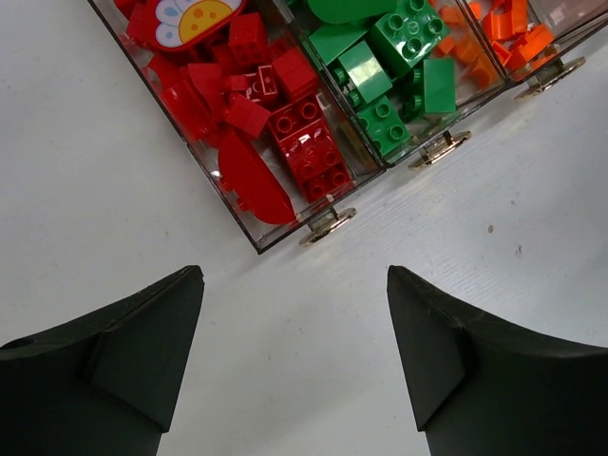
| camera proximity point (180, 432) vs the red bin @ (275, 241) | red bin @ (275, 241) |
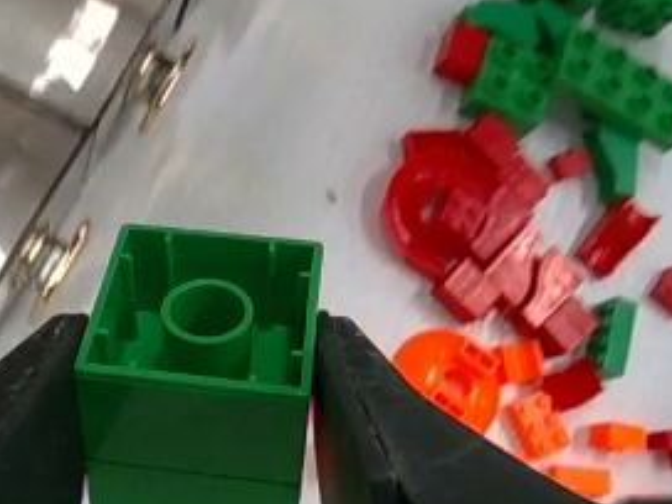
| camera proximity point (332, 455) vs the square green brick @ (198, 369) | point (332, 455) |
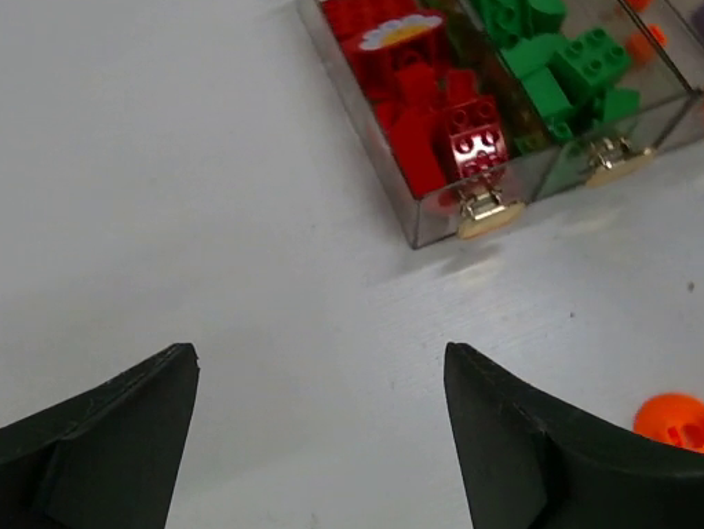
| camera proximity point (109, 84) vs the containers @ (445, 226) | containers @ (445, 226) |
